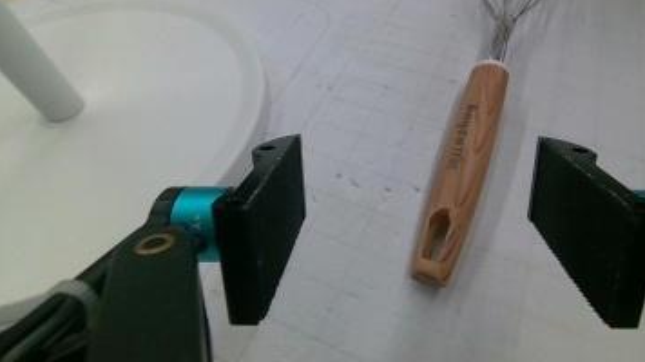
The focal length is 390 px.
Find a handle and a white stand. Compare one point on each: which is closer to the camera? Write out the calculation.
Handle: at (466, 149), depth ≈ 18.1 cm
White stand: at (163, 69), depth ≈ 22.9 cm
Comparison: 18.1 < 22.9
Closer to the camera: handle
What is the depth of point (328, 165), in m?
0.200
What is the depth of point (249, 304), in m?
0.073
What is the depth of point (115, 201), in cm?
17.4
